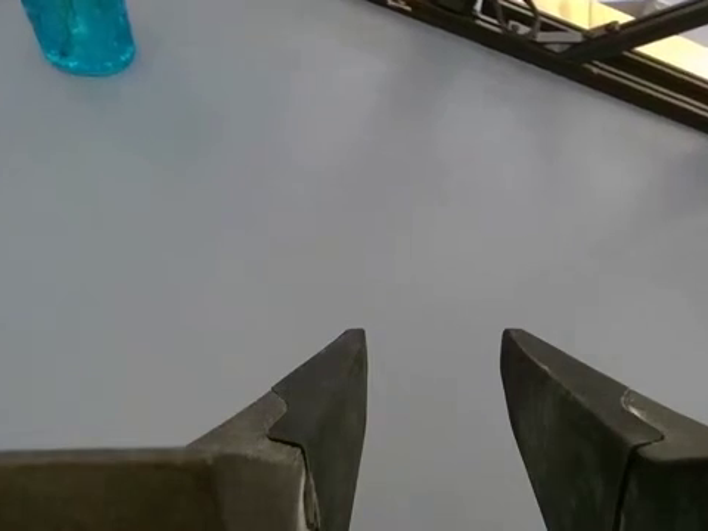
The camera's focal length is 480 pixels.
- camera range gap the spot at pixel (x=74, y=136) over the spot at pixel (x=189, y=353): 6 cm
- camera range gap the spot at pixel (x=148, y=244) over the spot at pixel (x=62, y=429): 6 cm
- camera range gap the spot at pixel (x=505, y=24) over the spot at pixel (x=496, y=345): 16 cm
